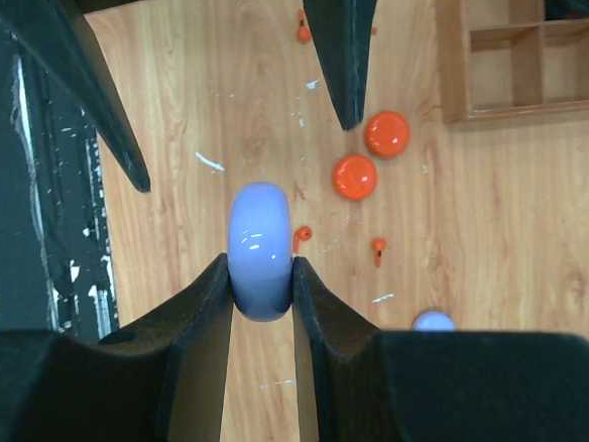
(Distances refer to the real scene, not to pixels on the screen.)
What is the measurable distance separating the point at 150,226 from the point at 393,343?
404mm

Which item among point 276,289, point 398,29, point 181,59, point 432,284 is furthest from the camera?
point 432,284

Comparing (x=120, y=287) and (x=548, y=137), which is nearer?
(x=120, y=287)

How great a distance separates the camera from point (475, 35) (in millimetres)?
411

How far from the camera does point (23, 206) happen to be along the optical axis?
379 mm

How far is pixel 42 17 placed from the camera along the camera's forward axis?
0.11 metres

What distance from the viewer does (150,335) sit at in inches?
2.96

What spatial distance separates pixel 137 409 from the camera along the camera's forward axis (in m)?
0.06

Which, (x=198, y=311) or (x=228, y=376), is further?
(x=228, y=376)

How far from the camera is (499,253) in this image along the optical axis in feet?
1.58

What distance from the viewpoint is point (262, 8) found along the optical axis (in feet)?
1.32

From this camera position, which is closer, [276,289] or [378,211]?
[276,289]

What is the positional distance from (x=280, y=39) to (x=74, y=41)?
0.33 m

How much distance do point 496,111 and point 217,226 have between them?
31.6 centimetres

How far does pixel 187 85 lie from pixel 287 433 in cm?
40.4

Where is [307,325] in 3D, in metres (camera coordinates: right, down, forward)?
(0.003, 0.023, 0.087)

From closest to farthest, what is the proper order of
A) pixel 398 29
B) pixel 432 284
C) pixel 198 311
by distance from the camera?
pixel 198 311 < pixel 398 29 < pixel 432 284

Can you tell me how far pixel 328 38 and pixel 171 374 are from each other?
5.62 inches

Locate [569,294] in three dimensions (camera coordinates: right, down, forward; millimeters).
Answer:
(346, 92, 504)

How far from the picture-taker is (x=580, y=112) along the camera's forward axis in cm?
48.0

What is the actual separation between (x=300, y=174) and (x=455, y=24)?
0.725ft

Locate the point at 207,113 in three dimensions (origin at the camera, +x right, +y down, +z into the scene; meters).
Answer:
(-0.091, -0.112, 0.404)

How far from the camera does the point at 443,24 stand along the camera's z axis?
0.42 m
